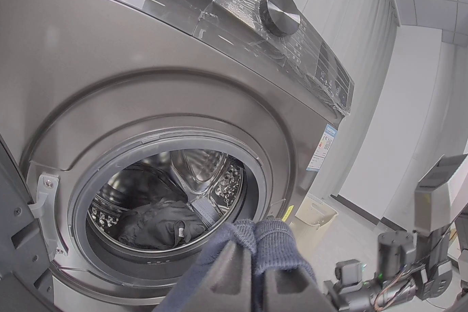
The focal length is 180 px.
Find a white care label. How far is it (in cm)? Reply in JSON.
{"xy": [329, 134], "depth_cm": 37.8}
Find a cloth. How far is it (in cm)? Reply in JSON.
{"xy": [161, 225], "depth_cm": 37.0}
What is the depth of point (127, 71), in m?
0.134
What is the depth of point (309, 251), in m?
0.813
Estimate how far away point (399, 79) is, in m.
1.983
